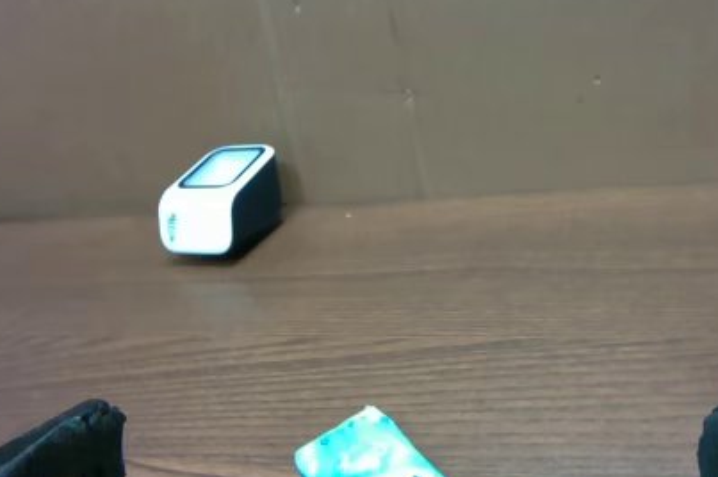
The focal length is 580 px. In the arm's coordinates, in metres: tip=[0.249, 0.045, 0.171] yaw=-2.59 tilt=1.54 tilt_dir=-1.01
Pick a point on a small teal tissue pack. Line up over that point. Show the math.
Small teal tissue pack: at (373, 474)
Where the gripper would land: below the picture
Error right in the picture ≈ -0.050 m
Error up in the picture ≈ 0.127 m
Picture right, in the arm's axes = (cos(yaw), sin(yaw)) = (cos(-2.59), sin(-2.59)) = (-0.852, -0.524)
Picture up, in the arm's axes = (-sin(yaw), cos(yaw)) = (0.524, -0.852)
Move = error right × picture right + error up × picture up = -0.050 × (-0.852, -0.524) + 0.127 × (0.524, -0.852) = (0.109, -0.082) m
Target = tip + move = (0.249, 0.045) + (0.109, -0.082) = (0.358, -0.037) m
Length of the move = √(0.109² + (-0.082)²) = 0.136 m
Already lined up (within 0.02 m)? 0.136 ≥ 0.02, so no
